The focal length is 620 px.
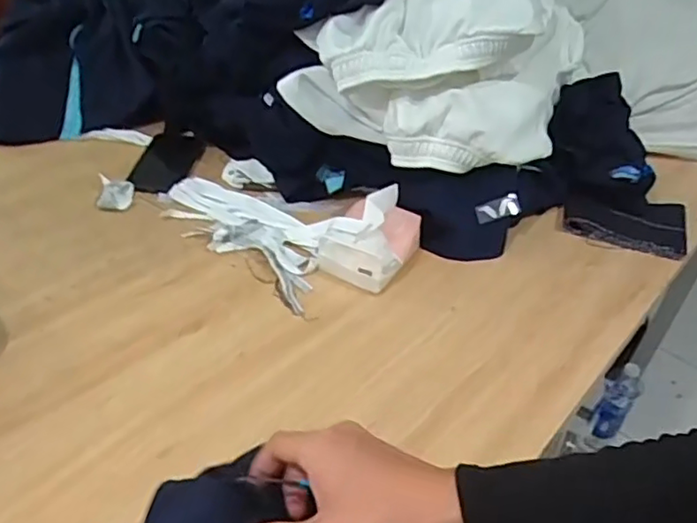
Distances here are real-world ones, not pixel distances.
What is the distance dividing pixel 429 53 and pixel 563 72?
11.81 inches

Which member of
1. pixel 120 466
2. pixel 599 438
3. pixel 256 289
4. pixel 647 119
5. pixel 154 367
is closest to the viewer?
pixel 120 466

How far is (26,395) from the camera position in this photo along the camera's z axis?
0.615m

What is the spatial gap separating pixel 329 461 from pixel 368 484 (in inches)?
1.39

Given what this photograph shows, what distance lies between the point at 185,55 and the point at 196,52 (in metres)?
0.026

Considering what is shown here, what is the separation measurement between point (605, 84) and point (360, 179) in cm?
47.1

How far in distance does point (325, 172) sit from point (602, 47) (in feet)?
1.959

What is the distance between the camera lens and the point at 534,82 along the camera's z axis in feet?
2.897

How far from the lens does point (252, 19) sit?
2.875 feet

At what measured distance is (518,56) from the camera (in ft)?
2.648

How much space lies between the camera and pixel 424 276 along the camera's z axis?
79.0cm

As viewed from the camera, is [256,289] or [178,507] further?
[256,289]

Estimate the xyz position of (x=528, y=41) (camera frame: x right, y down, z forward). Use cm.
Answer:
(23.2, -28.3, 79.0)

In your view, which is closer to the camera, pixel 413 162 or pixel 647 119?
pixel 413 162

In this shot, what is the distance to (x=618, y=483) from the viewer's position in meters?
0.421

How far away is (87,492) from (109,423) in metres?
0.072

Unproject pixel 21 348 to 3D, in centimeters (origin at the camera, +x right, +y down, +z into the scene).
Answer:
(-33.7, 8.9, 65.8)

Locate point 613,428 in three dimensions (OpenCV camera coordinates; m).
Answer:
(0.626, 0.395, 1.466)

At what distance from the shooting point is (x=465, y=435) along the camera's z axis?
607 mm

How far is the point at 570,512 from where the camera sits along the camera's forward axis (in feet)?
1.400

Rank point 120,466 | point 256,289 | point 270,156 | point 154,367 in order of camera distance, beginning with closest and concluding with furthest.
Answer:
point 120,466, point 154,367, point 256,289, point 270,156

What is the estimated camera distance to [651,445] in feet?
1.412

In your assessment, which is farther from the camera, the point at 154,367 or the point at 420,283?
the point at 420,283
